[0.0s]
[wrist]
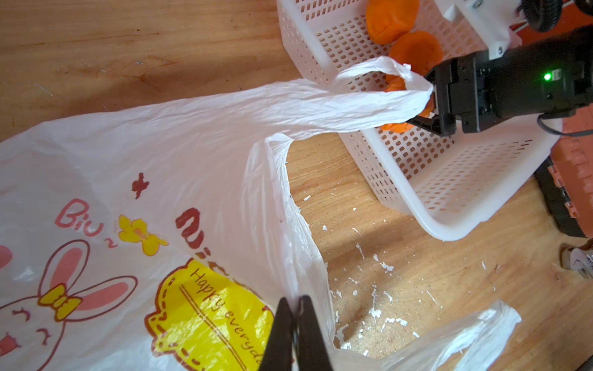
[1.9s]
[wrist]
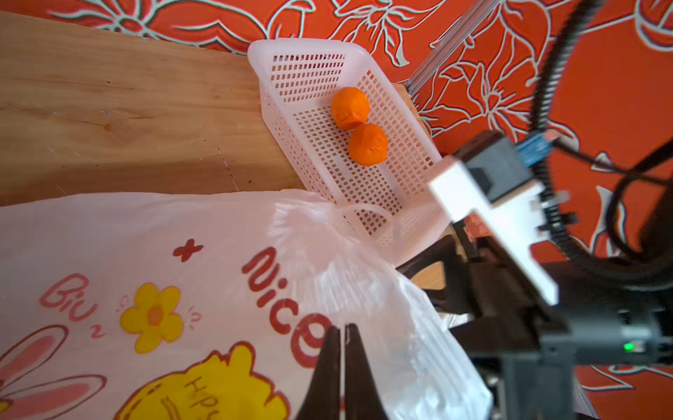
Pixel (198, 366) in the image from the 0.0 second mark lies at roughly 19.0cm from the camera.
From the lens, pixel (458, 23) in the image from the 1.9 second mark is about 62.6cm away.
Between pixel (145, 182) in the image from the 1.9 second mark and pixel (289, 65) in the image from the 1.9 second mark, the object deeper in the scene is pixel (289, 65) in the image from the 1.9 second mark.
